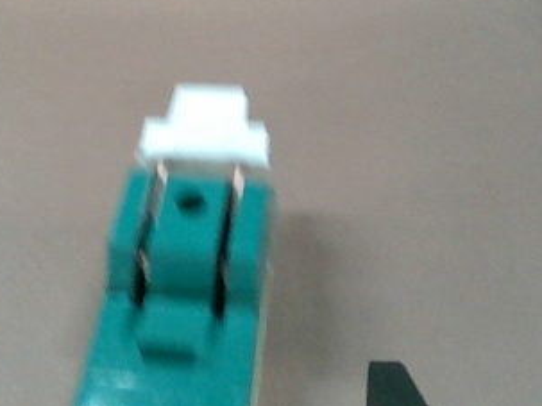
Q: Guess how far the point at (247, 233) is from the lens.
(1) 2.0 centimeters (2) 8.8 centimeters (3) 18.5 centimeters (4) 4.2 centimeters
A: 3
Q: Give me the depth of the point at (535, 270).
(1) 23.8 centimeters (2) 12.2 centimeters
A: 1
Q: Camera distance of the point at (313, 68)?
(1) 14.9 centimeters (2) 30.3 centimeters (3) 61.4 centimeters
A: 2
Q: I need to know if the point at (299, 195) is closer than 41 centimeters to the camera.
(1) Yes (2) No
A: 1
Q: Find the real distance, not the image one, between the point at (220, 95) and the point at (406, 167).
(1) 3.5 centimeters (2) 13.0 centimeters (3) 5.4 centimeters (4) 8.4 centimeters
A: 4
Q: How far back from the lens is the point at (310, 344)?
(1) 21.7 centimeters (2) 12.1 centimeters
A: 1
